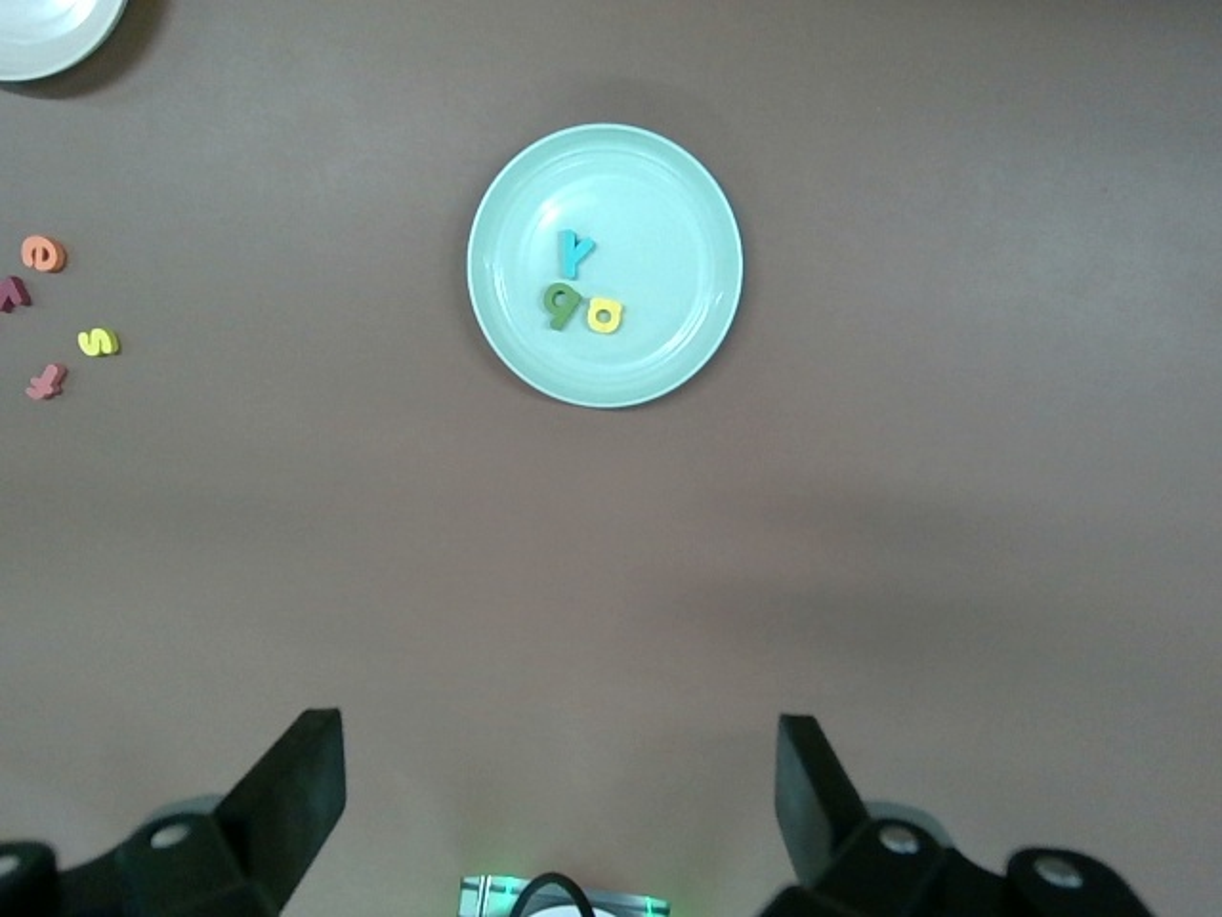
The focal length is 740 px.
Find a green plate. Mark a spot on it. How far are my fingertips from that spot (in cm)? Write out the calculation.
Where the fingertips would meet: at (567, 730), depth ≈ 16.4 cm
Green plate: at (650, 191), depth ≈ 53.7 cm
Forward = object depth − fingertip depth = 53.7 − 16.4 = 37.3 cm
Right of the fingertips ≈ 3.6 cm
Down from the fingertips ≈ -25.6 cm
Total distance = √(forward² + right² + down²) = √(37.3² + 3.6² + (-25.6)²) = 45.4 cm
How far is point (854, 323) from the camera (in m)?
0.56
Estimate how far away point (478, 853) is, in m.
0.68
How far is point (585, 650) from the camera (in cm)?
62.8
